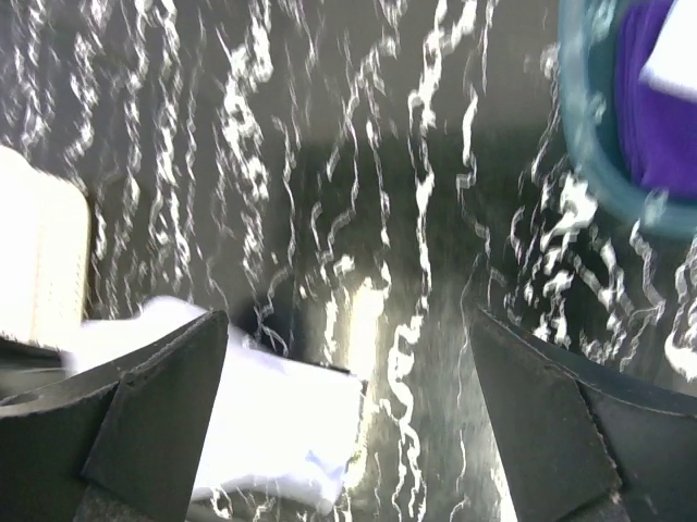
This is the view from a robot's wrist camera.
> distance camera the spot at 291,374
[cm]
Around 43.7 centimeters.
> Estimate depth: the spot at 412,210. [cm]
I'd say 39.1 centimeters.
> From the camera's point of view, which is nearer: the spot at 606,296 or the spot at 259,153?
The spot at 606,296, by the look of it.
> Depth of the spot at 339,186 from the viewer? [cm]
It's about 42.1 centimeters away.
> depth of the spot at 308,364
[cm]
Depth: 42.9 centimeters.
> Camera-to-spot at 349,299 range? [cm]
It's roughly 41.3 centimeters from the lens.
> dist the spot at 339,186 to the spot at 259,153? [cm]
approx 10.4 centimeters
